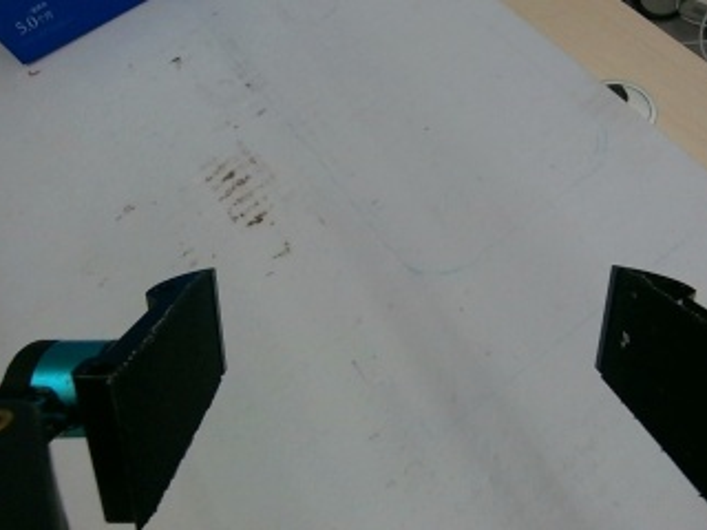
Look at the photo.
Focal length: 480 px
The segment joining the blue box near (47, 23) and the surface at (478, 411) has a length of 46.8cm.
For the blue box near (47, 23) versus the bare white mat near (412, 221), closer to the camera is the bare white mat.
The estimated depth of the surface at (325, 369) from the camera is 30.0cm.
The bare white mat near (412, 221) and the surface at (51, 354) sit about 27.2cm from each other.
Looking through the camera, the surface at (199, 129) is about 38.2cm away.
Seen from the camera, of the surface at (51, 354) and the surface at (87, 509) the further one is the surface at (87, 509).
Taking depth into account, the surface at (102, 290) and the surface at (87, 509) are 14.0cm apart.
